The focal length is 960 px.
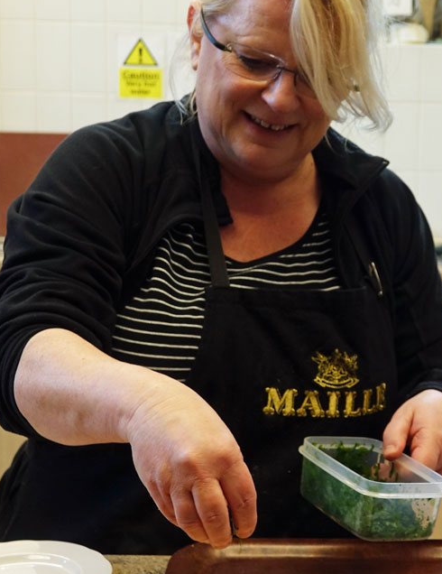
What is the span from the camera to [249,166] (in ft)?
4.22

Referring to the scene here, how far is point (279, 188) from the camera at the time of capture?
54.2 inches

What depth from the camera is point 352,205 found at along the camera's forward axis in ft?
4.48

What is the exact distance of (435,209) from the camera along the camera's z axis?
2976mm

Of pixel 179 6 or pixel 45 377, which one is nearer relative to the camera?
pixel 45 377

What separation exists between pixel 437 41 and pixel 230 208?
6.01ft

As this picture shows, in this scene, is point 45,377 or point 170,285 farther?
point 170,285

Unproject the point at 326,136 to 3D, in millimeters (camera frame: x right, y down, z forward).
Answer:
(160, -226, 1462)

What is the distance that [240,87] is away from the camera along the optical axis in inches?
47.8

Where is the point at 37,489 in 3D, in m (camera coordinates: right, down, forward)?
(-0.25, 0.27, 1.28)

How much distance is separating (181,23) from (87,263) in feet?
6.23

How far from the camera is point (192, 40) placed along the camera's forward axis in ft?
4.32

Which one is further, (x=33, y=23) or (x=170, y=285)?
(x=33, y=23)

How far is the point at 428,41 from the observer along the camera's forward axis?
307 cm

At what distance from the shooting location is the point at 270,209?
53.8 inches

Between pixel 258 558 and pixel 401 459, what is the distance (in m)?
0.21

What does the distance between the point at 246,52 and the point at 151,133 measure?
0.21 m

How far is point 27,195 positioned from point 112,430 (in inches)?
16.7

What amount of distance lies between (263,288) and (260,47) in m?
0.32

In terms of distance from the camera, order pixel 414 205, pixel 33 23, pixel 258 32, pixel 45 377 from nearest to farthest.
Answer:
pixel 45 377 → pixel 258 32 → pixel 414 205 → pixel 33 23

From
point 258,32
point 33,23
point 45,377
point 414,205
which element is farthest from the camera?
point 33,23

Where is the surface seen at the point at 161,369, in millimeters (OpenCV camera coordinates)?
(-77, 108, 1255)

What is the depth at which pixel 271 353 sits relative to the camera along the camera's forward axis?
1.29 meters
